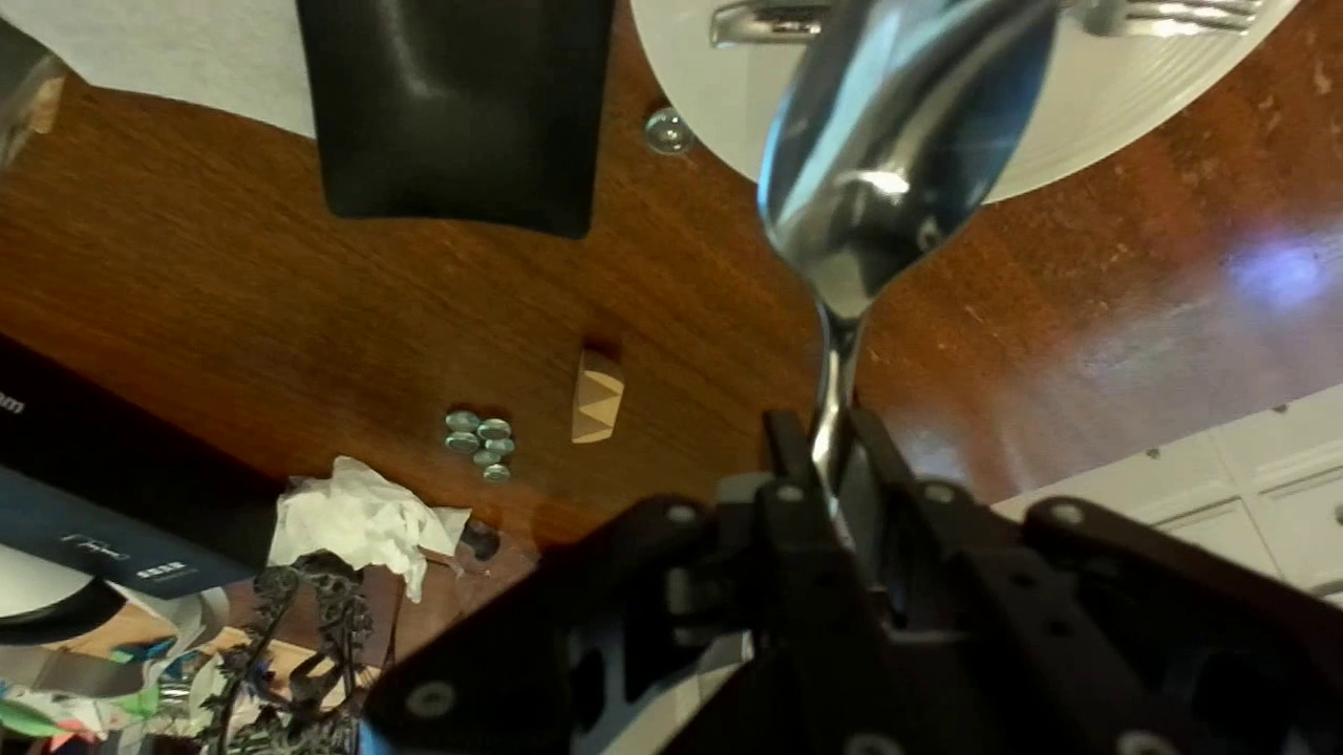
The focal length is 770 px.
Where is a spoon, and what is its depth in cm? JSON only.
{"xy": [911, 95], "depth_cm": 12.5}
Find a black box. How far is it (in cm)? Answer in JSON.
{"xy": [132, 504], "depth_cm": 43.4}
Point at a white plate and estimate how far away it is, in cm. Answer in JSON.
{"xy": [1126, 82], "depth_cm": 28.4}
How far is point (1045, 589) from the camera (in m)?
0.10
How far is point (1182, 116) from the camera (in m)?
0.32
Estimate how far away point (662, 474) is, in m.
0.56
